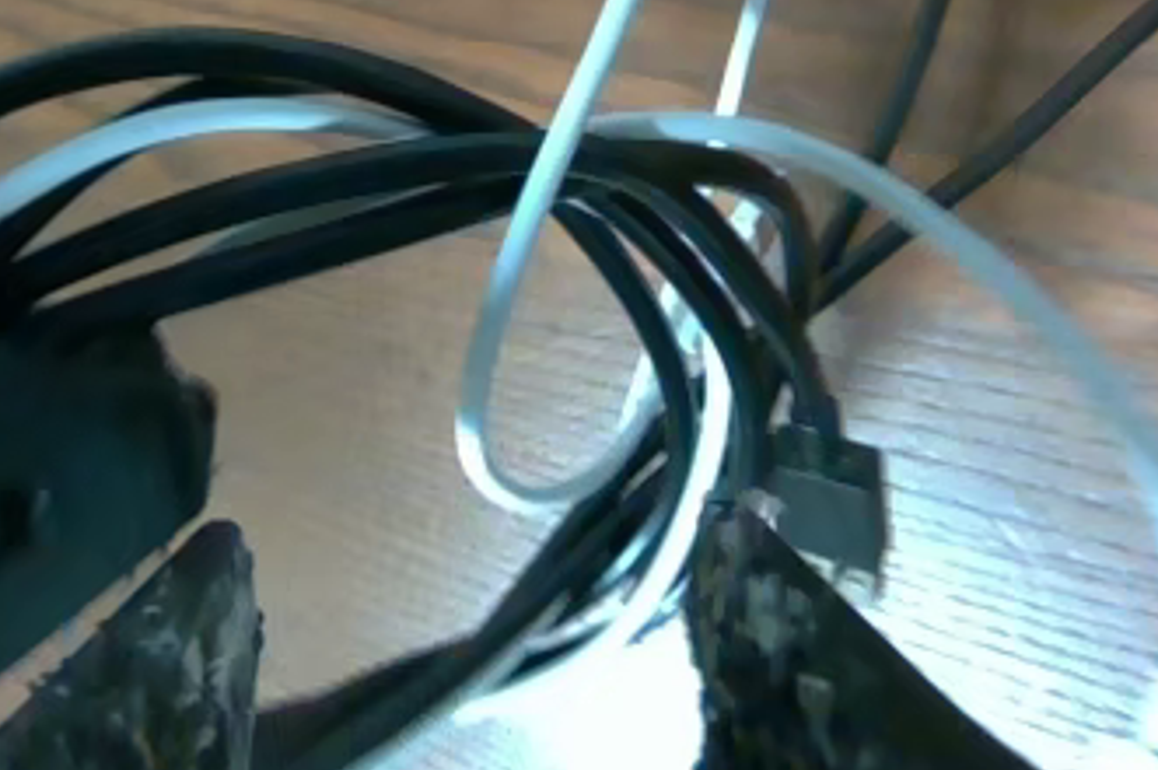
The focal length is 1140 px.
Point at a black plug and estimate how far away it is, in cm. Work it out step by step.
Position in the image: (823, 481)
Opposite edges: (768, 492), (885, 511)
Span in the image = sqrt((885 - 768)^2 + (511 - 492)^2) = 119 px
Real span: about 1.3 cm
Depth = focal length * real span / span in the image = 1140 * 1.3 / 119 = 12.5 cm
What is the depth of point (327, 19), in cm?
29.1
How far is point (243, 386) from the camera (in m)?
0.311
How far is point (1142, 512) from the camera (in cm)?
20.0
